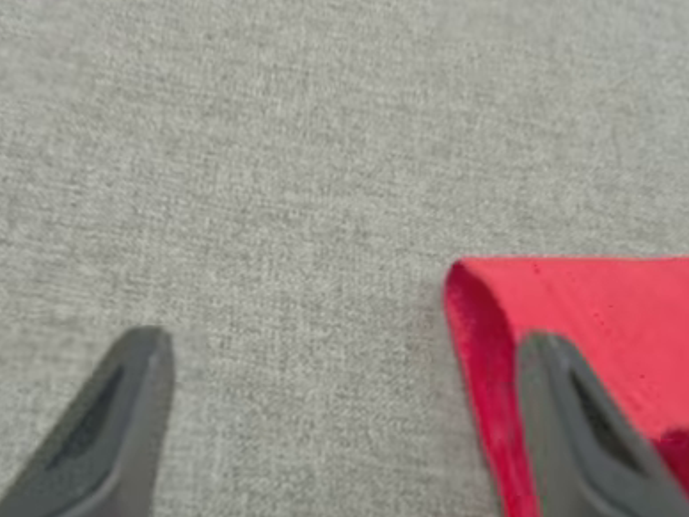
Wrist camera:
Tell me which of pixel column 247, row 150 and pixel column 599, row 155 is more distant from the lens.
A. pixel column 247, row 150
B. pixel column 599, row 155
B
How far off is pixel column 331, row 38 from whoever took this picture?
A. 21.4 cm
B. 39.0 cm
C. 11.8 cm
A
For this image, determine the depth of pixel column 15, row 258.
A. 28.7 cm
B. 15.3 cm
B
